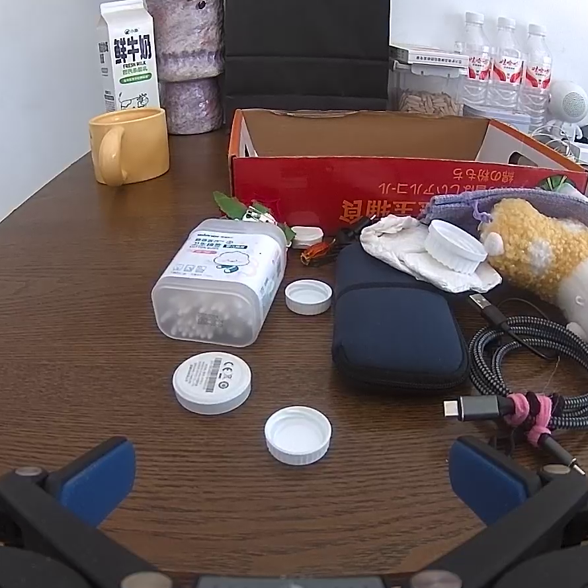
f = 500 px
To centre the white milk carton at <124, 37> by extending the frame, which side should I extend, right or left? Format: JSON
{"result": "left"}

If something struck the yellow ceramic mug at <128, 141> on its left as seen in the photo, would the yellow ceramic mug at <128, 141> move toward the middle or the edge of the frame? Format: JSON
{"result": "the middle"}

If the camera pans steadily, which direction, right or left, keeps the white milk carton at <124, 37> in view the longest? Format: JSON
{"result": "left"}

Would the white round lid at <213, 383> need a longer hook than the yellow ceramic mug at <128, 141> to pull it in to the camera? Format: JSON
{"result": "no"}

